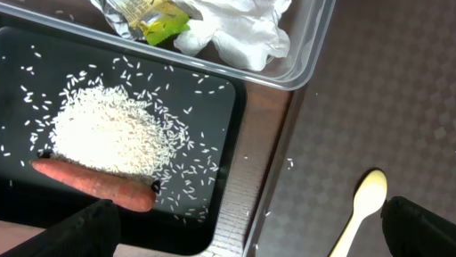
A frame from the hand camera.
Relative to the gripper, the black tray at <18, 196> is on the left.
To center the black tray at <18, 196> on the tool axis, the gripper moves 9.7 inches left and 5.7 inches down.
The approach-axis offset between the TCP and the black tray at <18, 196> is 6.4 inches.
